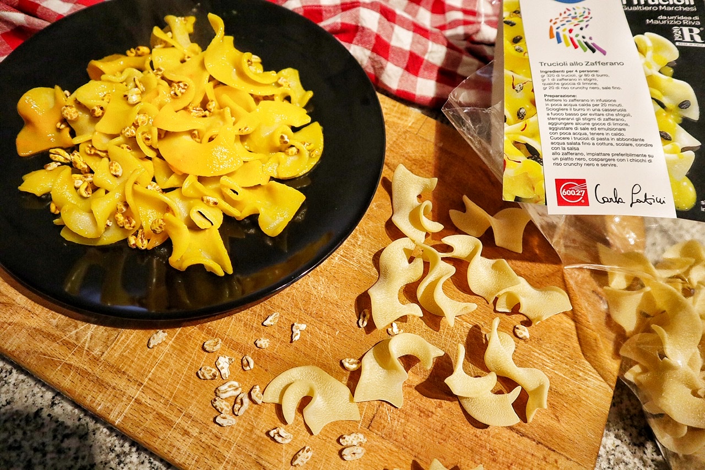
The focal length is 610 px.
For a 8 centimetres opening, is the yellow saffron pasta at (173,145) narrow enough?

no

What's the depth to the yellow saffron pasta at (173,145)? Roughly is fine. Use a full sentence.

The depth at the yellow saffron pasta at (173,145) is 33 centimetres.

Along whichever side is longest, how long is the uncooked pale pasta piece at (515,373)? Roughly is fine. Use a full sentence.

Along its longest axis, the uncooked pale pasta piece at (515,373) measures 5 centimetres.

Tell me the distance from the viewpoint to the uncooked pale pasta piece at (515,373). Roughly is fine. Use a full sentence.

Relative to the camera, the uncooked pale pasta piece at (515,373) sits at a depth of 31 centimetres.

